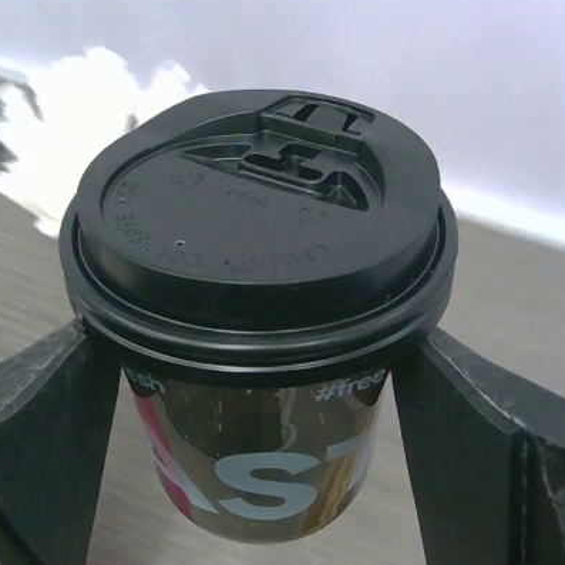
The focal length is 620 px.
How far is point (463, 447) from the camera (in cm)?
9.6
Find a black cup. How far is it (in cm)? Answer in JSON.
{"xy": [256, 252], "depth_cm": 10.9}
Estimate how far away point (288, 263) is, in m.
0.11
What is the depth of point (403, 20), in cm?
55.0
